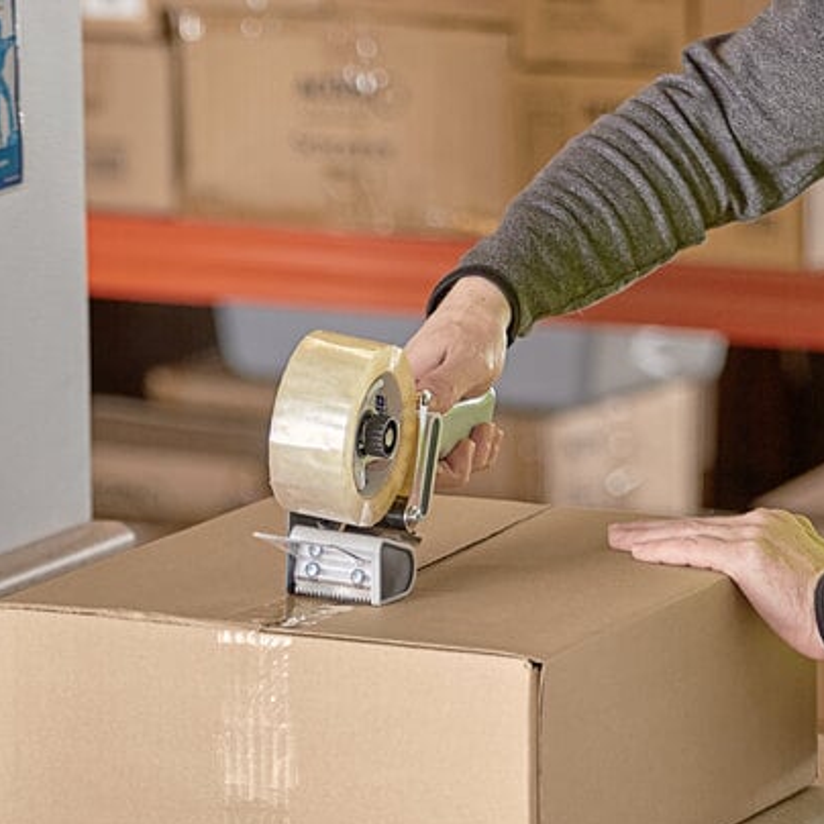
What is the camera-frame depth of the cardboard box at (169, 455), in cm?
596.0
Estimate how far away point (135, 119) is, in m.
5.669
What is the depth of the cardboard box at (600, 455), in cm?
567.2
